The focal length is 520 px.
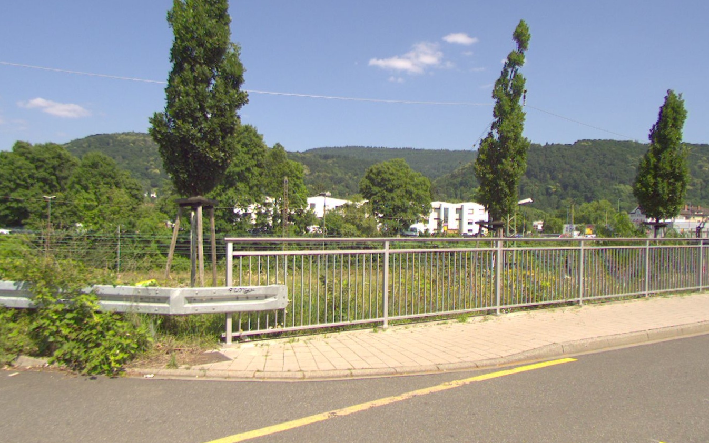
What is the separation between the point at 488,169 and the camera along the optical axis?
12.2 meters

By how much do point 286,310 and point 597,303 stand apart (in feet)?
22.1

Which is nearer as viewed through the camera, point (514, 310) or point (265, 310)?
point (265, 310)

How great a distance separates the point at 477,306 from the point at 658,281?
679 cm

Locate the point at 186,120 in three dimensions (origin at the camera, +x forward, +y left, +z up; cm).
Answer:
(789, 258, 149)

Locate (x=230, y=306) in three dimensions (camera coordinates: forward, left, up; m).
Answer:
(6.37, 1.54, -1.01)

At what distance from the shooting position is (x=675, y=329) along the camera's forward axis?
8.32 m

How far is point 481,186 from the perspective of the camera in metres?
12.4

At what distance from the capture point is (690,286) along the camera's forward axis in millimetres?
13085

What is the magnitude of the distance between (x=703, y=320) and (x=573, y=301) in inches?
87.9

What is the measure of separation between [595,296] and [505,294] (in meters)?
2.52

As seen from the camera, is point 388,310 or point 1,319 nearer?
point 1,319

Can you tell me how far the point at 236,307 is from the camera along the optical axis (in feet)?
21.1

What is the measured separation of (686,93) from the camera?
16.2m

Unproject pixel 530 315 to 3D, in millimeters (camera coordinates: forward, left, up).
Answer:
(9143, -2987, -1548)

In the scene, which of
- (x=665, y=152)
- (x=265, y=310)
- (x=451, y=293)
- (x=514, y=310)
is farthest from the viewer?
(x=665, y=152)

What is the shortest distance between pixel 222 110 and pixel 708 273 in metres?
12.7

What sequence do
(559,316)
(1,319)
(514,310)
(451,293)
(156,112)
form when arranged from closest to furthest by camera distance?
(1,319) < (156,112) < (559,316) < (514,310) < (451,293)

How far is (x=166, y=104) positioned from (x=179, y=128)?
1.97 feet

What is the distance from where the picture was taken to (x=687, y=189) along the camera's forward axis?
15971mm

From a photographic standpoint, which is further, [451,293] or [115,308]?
[451,293]

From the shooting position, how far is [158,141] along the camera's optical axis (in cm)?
825

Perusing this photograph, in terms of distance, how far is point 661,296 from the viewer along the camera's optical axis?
12.2 meters
